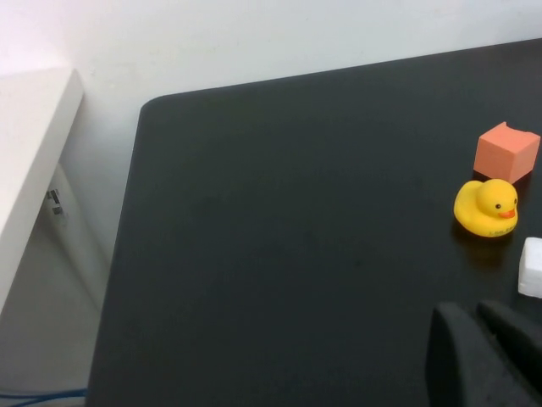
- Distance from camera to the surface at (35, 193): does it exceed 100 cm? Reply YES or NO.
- NO.
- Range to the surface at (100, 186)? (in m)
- Around 0.789 m.
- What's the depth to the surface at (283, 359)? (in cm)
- The depth is 36.5 cm.
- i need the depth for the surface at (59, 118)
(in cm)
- Approximately 59.4 cm.
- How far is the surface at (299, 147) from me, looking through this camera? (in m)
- It's 0.567 m away.
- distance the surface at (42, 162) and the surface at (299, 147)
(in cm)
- Just about 26.8 cm.
